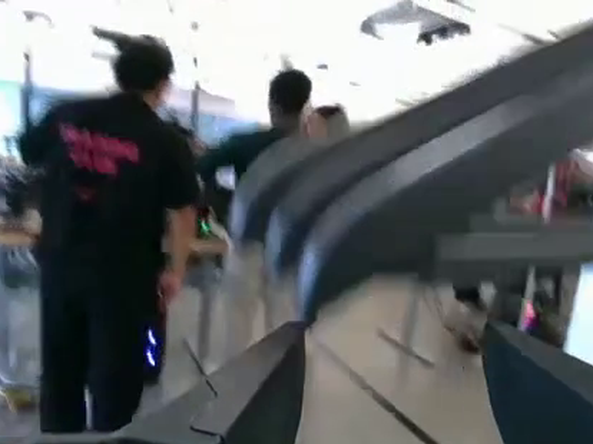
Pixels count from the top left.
[request] if the fingers only open to 99 centimetres, is the navy shirt seen at (112, 155) too wide for them? Write 1 for yes and 0 for no.
[reply] 0
[request] The trousers seen at (96, 308) are the goal: which vertical direction on screen gets the navy shirt seen at (112, 155) there?
[reply] Down.
[request] Please say which way the navy shirt seen at (112, 155) must be moved horizontally for it to be centred in this photo.
[reply] Right.
[request] which direction does the trousers seen at (96, 308) have to move sideways to be centered in the pic?
[reply] Right.
